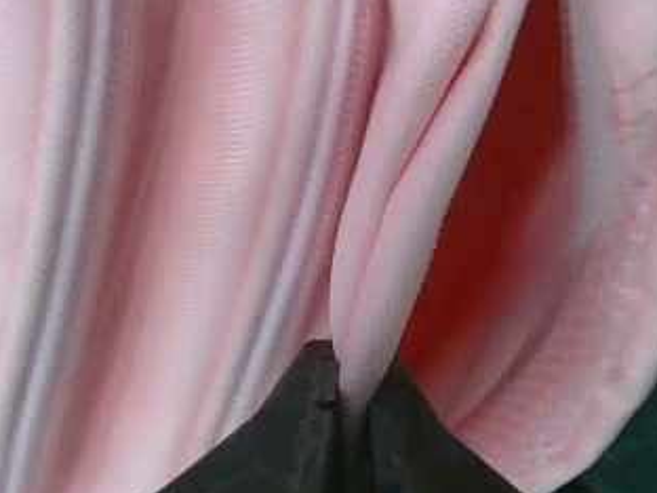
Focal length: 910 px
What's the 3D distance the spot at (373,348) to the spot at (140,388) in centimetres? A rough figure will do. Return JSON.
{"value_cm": 7}
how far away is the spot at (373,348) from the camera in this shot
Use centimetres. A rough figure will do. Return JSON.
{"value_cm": 13}
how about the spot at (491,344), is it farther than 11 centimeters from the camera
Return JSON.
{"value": true}
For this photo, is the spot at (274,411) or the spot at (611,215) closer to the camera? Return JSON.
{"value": "spot at (274,411)"}
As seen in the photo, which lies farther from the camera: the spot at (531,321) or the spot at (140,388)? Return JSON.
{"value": "spot at (140,388)"}
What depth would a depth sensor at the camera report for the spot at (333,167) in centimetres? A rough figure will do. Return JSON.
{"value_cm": 14}
